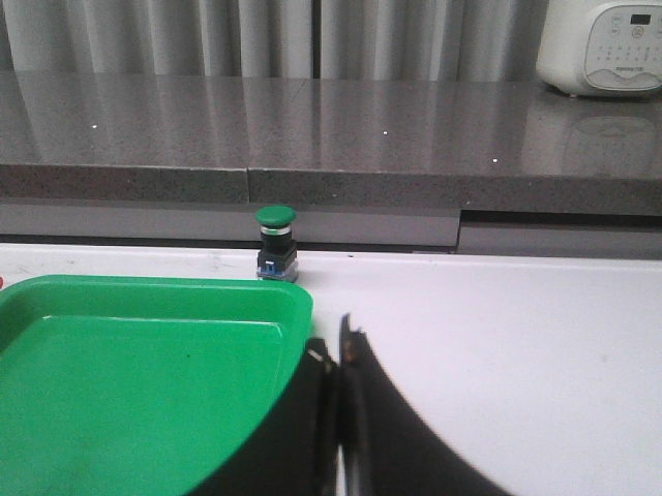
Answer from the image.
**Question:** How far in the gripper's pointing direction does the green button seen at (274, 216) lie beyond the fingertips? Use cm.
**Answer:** 33.9

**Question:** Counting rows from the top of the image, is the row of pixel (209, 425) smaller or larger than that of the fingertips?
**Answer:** Larger

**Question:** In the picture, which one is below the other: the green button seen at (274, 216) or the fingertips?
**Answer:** The fingertips

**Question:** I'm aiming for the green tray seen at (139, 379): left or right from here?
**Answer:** left

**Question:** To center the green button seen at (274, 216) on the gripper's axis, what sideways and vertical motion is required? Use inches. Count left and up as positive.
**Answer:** 2.1, -2.9

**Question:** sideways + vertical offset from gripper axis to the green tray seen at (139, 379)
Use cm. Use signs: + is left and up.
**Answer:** 14.1, -15.7

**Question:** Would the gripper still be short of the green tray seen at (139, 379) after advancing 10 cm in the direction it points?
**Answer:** Yes

